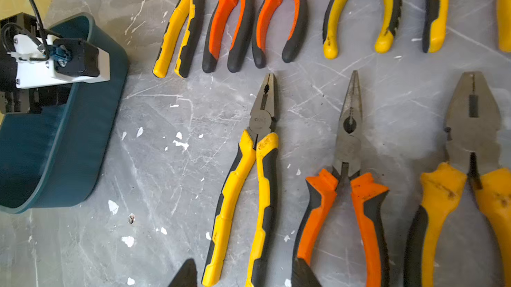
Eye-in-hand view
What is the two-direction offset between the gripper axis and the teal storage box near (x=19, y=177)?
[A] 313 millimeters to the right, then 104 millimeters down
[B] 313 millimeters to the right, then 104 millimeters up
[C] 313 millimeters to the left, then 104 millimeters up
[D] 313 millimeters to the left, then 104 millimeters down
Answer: D
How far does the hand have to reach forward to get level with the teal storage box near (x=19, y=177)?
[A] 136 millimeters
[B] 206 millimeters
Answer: B
